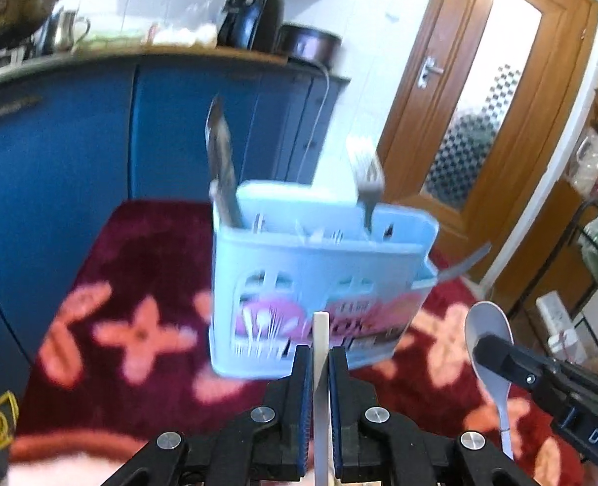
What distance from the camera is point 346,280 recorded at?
20.5 centimetres

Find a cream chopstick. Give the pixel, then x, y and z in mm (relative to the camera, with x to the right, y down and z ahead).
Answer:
(321, 397), at (8, 59, 107)

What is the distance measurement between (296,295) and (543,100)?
165.7 cm

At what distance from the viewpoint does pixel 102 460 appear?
0.455 feet

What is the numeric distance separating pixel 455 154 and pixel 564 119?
66.9 cm

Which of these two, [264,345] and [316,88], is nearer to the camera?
[264,345]

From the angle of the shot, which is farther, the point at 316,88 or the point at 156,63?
the point at 316,88

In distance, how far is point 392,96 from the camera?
140.0cm

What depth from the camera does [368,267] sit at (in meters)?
0.204

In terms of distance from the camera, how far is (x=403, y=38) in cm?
123.5

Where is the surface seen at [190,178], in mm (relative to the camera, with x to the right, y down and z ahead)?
(-300, -182, 796)

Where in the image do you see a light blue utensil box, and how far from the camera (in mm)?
[320, 293], 205 mm

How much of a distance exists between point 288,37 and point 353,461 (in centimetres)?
153.9

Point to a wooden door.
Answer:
(488, 101)

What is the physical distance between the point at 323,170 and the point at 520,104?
116.5 cm

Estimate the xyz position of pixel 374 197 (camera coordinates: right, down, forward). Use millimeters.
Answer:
(63, -39, 249)

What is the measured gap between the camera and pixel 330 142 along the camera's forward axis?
164.8 cm

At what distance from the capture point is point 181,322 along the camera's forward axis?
27.7 cm

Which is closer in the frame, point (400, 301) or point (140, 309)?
point (400, 301)

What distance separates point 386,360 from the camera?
285mm
